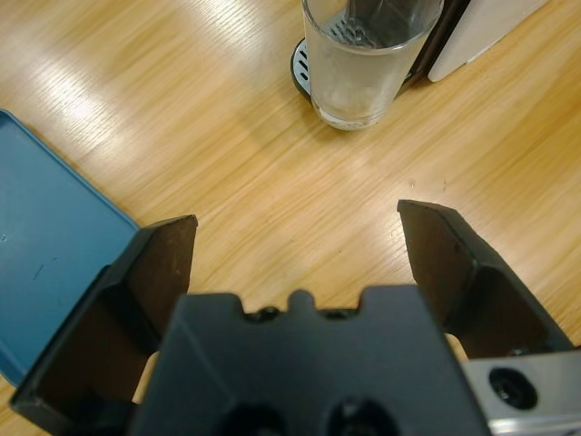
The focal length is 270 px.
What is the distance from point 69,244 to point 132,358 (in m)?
0.220

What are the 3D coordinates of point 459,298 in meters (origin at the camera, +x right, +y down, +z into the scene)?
(0.049, 0.019, 0.080)

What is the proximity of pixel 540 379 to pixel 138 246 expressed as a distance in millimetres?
103

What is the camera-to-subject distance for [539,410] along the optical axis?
0.042 m

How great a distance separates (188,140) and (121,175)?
69 millimetres

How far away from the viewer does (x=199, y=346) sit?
0.158ft

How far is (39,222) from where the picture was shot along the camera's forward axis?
0.240 metres

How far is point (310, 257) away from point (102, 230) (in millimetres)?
184

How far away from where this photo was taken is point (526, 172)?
0.737 ft

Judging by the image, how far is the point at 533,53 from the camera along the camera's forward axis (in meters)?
0.237

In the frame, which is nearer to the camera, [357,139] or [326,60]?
[326,60]

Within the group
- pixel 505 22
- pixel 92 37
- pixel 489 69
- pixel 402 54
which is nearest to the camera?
pixel 402 54

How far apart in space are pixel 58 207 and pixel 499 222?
0.383m

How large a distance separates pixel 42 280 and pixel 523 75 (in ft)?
1.525

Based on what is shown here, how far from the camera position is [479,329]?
0.078 m

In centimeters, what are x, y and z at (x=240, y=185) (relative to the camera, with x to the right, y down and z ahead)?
(-4.9, -4.4, 23.6)

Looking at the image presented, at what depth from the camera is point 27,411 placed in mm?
50

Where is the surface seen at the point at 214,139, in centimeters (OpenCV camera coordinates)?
(-7.4, -8.7, 24.3)

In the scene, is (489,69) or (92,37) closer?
(489,69)

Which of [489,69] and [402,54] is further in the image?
[489,69]

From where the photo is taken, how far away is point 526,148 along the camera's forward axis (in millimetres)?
227

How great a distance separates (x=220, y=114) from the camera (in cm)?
24.5

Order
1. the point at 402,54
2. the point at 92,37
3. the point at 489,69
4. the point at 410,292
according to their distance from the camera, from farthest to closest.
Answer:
the point at 92,37 → the point at 489,69 → the point at 402,54 → the point at 410,292
